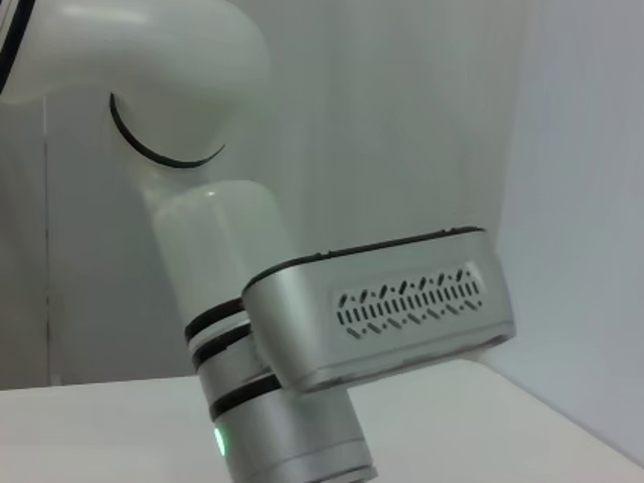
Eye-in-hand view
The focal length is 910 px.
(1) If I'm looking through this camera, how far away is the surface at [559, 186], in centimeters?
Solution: 77.6 centimeters
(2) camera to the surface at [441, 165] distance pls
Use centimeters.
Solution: 119.8 centimeters
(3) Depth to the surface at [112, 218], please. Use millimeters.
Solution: 2007 millimeters
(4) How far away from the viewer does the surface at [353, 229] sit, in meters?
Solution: 1.422 meters
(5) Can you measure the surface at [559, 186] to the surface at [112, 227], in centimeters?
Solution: 140.1 centimeters
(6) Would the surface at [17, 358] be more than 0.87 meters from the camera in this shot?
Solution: yes
